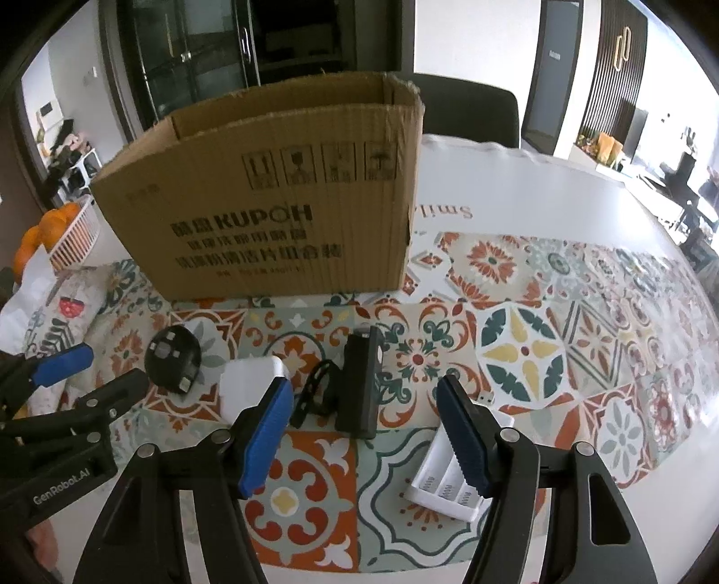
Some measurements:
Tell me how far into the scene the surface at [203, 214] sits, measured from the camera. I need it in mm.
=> 149 mm
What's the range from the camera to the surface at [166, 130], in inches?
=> 7.3 in
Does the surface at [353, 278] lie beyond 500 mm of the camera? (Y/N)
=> N
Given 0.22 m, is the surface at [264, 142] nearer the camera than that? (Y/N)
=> Y
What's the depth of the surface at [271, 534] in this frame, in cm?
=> 12.6 cm
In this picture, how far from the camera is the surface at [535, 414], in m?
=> 0.167 m
